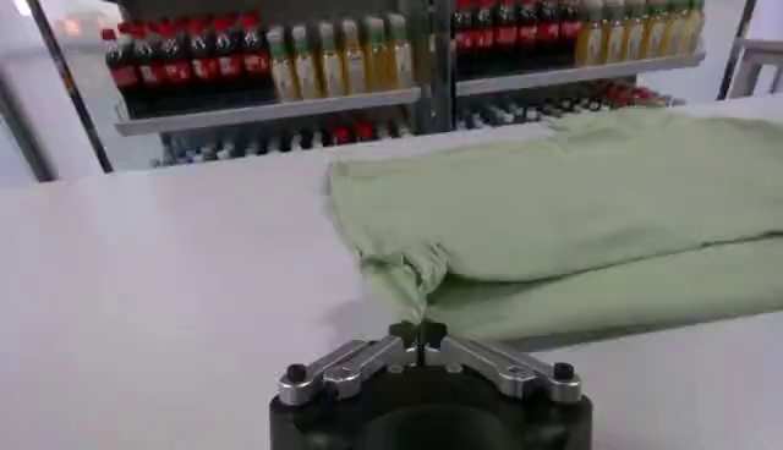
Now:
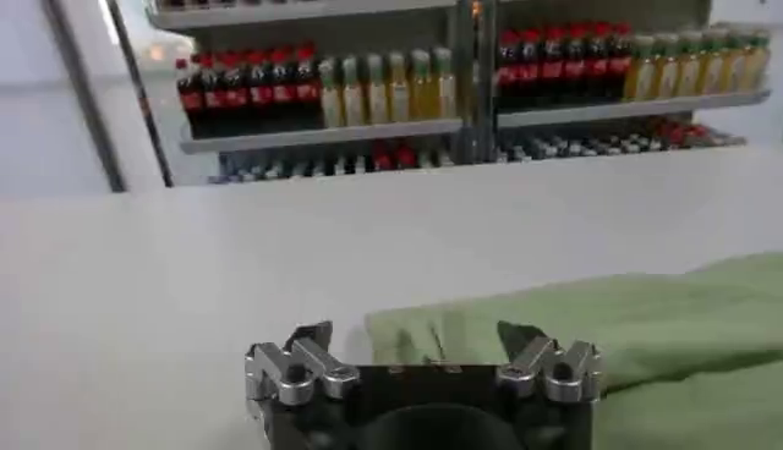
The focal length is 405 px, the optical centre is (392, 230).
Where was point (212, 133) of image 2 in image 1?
[151, 112]
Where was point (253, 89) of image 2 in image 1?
[195, 62]
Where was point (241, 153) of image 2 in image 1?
[186, 133]
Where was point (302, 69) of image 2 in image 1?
[249, 38]
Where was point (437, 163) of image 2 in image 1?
[396, 134]
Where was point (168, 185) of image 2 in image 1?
[105, 171]
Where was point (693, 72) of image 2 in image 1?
[637, 36]
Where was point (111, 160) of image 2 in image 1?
[34, 147]
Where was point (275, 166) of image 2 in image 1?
[226, 146]
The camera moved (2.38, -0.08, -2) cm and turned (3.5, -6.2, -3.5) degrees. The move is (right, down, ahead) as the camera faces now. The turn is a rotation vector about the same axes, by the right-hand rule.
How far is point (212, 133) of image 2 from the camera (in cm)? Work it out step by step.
In image 1: (151, 112)
Lens distortion: small
Without the rotation = (151, 112) rotated by (-3.5, 6.2, 3.5) degrees = (216, 132)
Shift in x = 216 - 212 = 4 px, too small to triangulate
Estimated depth ~ 127.1 cm
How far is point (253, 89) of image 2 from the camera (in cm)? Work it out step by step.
In image 1: (195, 62)
Lens distortion: small
Without the rotation = (195, 62) rotated by (-3.5, 6.2, 3.5) degrees = (259, 87)
Shift in x = 259 - 253 = 6 px, too small to triangulate
Estimated depth ~ 123.2 cm
